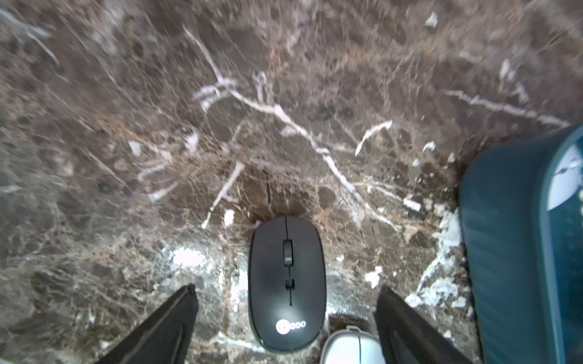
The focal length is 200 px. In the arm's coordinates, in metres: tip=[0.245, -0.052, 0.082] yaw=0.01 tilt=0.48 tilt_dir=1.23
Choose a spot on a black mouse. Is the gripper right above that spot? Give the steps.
Black mouse: at (286, 258)
Going straight down, the gripper lands at: (273, 256)
Error right in the image ~ 0.009 m
Error up in the image ~ 0.000 m
Image right, in the arm's axes = (cos(yaw), sin(yaw)) = (cos(0.01), sin(0.01)) = (1.000, 0.010)
Image up, in the arm's axes = (-sin(yaw), cos(yaw)) = (-0.010, 1.000)
Move = error right * image right + error up * image up = 0.009 * (1.000, 0.010) + 0.000 * (-0.010, 1.000) = (0.009, 0.000) m
Target = tip + move = (0.245, -0.052) + (0.009, 0.000) = (0.254, -0.052) m
Length of the move = sqrt(0.009**2 + 0.000**2) = 0.009 m
Lined up (within 0.02 m)? 0.009 < 0.02, so yes
